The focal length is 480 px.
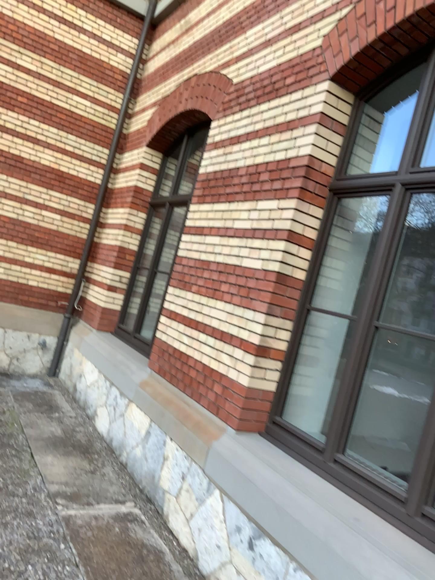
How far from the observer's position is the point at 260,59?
397 cm

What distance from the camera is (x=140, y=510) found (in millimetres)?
3473

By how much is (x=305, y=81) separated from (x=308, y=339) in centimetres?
179

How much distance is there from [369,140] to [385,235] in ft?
3.34

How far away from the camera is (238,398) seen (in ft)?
10.4

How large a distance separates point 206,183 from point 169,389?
1786 millimetres

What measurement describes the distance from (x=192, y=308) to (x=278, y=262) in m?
1.00

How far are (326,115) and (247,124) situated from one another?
0.87 m

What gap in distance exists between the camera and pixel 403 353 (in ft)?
15.6

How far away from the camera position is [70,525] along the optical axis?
3041 mm

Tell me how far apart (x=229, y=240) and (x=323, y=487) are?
1887 mm

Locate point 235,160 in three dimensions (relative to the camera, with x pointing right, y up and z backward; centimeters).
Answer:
(15, 99, -388)

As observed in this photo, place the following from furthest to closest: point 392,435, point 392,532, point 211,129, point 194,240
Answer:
point 392,435 > point 211,129 > point 194,240 > point 392,532

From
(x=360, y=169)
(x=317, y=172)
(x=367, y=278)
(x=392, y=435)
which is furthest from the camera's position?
(x=392, y=435)

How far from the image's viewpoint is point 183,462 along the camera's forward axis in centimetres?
337

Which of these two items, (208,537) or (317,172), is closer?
(208,537)

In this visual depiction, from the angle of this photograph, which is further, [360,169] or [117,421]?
[117,421]

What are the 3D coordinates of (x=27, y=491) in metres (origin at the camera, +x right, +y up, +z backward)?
(-1.31, -1.43, -3.33)

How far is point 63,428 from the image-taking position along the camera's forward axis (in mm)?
4609

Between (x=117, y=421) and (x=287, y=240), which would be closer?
(x=287, y=240)

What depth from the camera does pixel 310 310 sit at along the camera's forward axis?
3.31 metres

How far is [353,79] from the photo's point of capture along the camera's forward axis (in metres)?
3.12

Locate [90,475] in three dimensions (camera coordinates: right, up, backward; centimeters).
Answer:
(-100, -152, -381)
